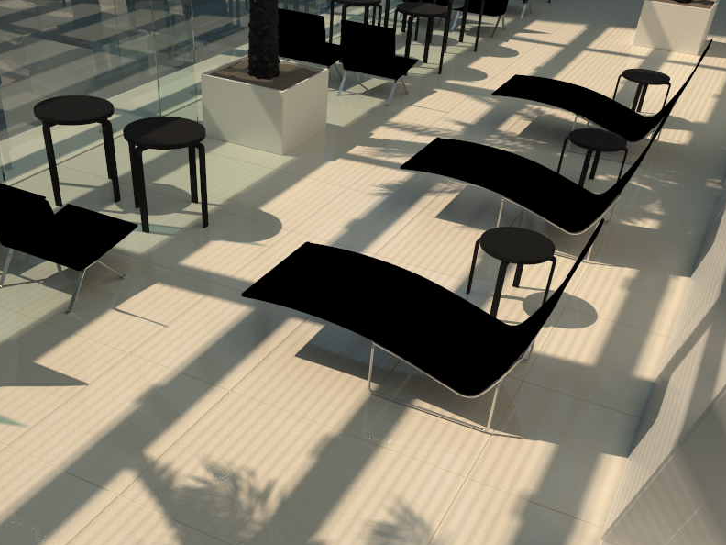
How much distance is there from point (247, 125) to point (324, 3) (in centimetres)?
439

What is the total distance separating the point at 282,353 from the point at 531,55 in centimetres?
888

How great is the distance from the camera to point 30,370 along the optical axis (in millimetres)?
5177

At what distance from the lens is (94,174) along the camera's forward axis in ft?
26.4

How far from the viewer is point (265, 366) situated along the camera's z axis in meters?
5.42

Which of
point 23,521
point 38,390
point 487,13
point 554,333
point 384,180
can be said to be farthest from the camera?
point 487,13

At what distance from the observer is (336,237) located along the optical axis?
23.7 ft

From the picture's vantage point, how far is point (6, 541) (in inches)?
152

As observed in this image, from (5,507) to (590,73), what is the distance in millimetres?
10537

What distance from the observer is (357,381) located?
535 cm

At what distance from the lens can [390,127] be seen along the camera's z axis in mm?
9800

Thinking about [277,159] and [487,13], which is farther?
[487,13]

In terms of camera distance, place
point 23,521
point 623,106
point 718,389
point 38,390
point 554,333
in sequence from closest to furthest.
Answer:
point 718,389
point 23,521
point 38,390
point 554,333
point 623,106

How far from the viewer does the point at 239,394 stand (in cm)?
512

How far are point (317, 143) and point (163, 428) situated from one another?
5050mm

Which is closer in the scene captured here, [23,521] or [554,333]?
[23,521]

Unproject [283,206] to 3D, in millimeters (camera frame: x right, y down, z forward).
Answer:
(-745, -591, 7699)

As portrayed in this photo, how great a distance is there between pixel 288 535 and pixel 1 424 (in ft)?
6.43

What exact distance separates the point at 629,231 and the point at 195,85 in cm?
483

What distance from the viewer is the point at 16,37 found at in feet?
24.4

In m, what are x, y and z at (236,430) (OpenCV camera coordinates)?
(-0.77, 0.96, 4.79)

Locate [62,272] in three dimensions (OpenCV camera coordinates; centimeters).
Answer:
(-237, 0, 633)

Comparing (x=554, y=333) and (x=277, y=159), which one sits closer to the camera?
(x=554, y=333)
